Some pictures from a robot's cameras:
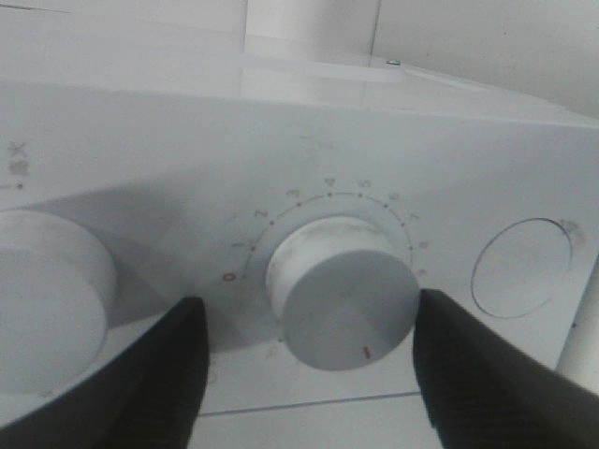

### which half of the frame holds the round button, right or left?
right

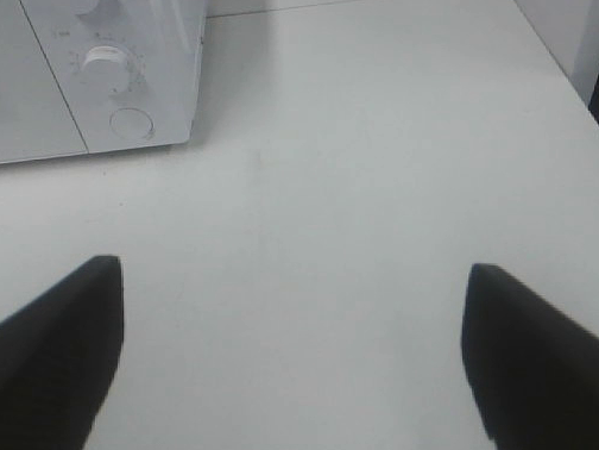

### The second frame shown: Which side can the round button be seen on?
left

